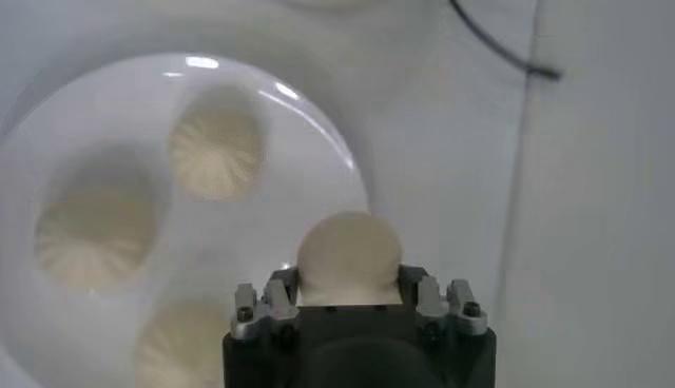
the spot at 562,280 or the spot at 113,197 nearer camera:
spot at 113,197
sensor-to-spot at 332,113 distance (millimeters):
368
the spot at 54,24 camera distance (millimeters):
288
